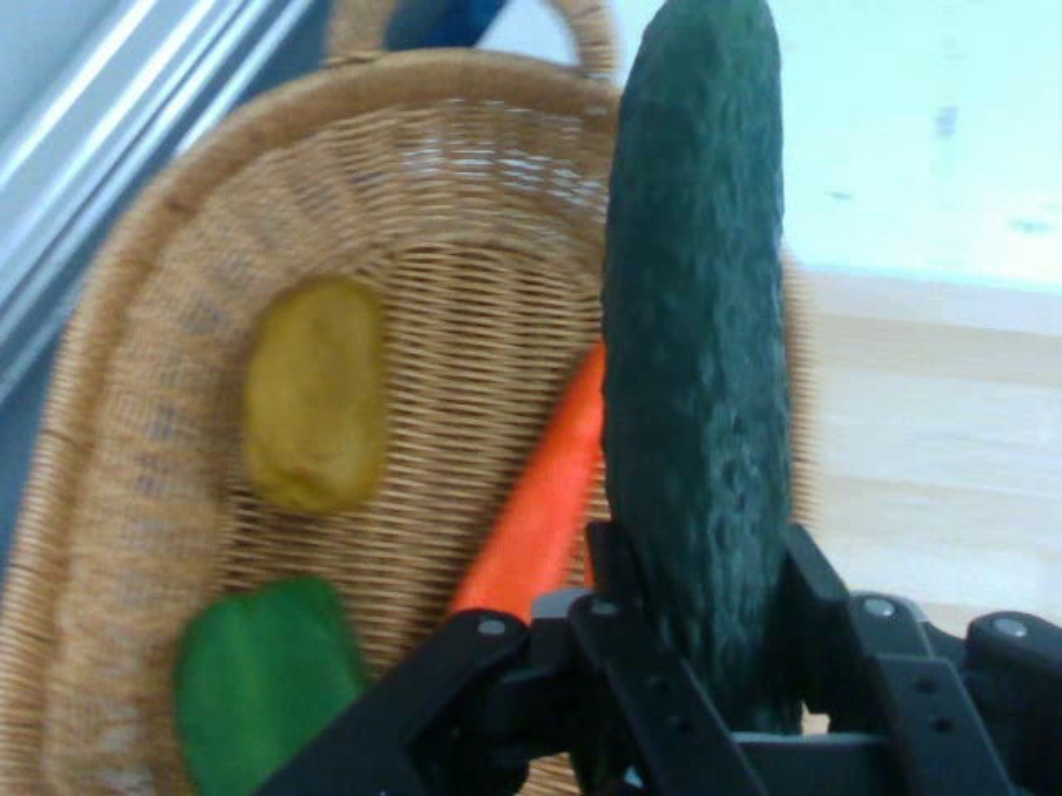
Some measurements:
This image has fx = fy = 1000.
Q1. distance from camera to the green pepper, in centimetres? Roughly is fine. Number only.
A1. 32

Q2. Grasp planning: width of the brownish-yellow potato, in centimetres? Roughly is fine. Number only.
A2. 5

Q3. Between the orange-red carrot near (525,556) and the dark green cucumber near (694,382), what's closest to the camera?
A3. dark green cucumber

Q4. How long is the brownish-yellow potato, measured along its longest visible side, in centimetres? Roughly is fine. Number only.
A4. 9

